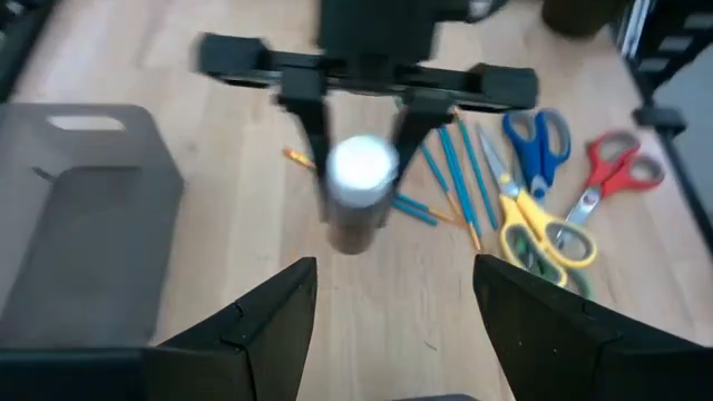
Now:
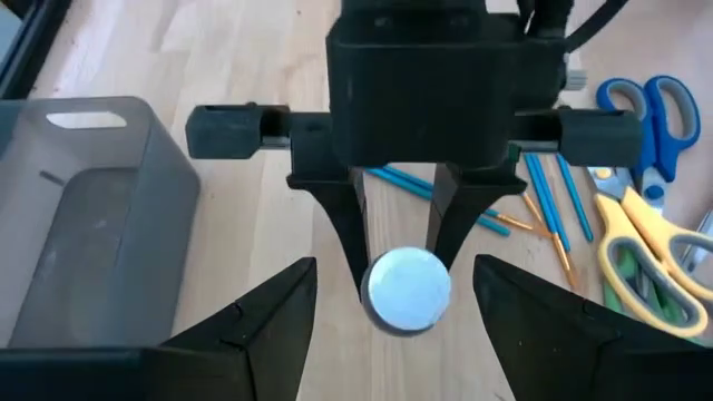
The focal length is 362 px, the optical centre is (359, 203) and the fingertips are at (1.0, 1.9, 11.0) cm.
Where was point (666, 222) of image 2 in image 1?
[546, 214]
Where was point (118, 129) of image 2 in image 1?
[115, 132]
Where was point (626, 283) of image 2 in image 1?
[518, 258]
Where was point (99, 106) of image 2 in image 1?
[99, 111]
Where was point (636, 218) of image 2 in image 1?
[525, 211]
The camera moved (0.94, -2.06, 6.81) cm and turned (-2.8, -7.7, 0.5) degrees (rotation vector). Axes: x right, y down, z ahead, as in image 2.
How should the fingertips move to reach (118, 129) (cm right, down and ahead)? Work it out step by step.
In image 1: (115, 132)
Lens distortion: small
With the camera's turn undone = (115, 132) rotated by (2.8, 7.7, -0.5) degrees = (178, 121)
Shift in x = 178 - 118 = 60 px
Pixels from centre = 178 - 359 = -181 px
Depth = (focal length × move right - pixels from centre × move ahead) / shift = (362 × 0.94 - (-181) × 6.81) / 60 = (340.28 - (-1232.61)) / 60 = 1572.89 / 60 = 26.2 cm
Right of the camera ≈ -17.7 cm
Down from the camera ≈ -5.4 cm
Offset = (right, down, depth) - fingertips = (-17.7, -5.4, 26.2) - (1.0, 1.9, 11.0) = (-18.7, -7.3, 15.2) cm
If I closed now, would that point be between the fingertips? no
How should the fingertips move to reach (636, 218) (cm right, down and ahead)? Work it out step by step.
In image 1: (525, 211)
Lens distortion: small
With the camera's turn undone = (525, 211) rotated by (2.8, 7.7, -0.5) degrees = (588, 191)
Shift in x = 588 - 636 = -48 px
Pixels from centre = 588 - 359 = 229 px
Depth = (focal length × move right - pixels from centre × move ahead) / shift = (362 × 0.94 - 229 × 6.81) / (-48) = (340.28 - 1559.49) / (-48) = -1219.21 / (-48) = 25.4 cm
Right of the camera ≈ 19.7 cm
Down from the camera ≈ 1.1 cm
Offset = (right, down, depth) - fingertips = (19.7, 1.1, 25.4) - (1.0, 1.9, 11.0) = (18.7, -0.8, 14.4) cm
If I closed now, would that point be between the fingertips? no
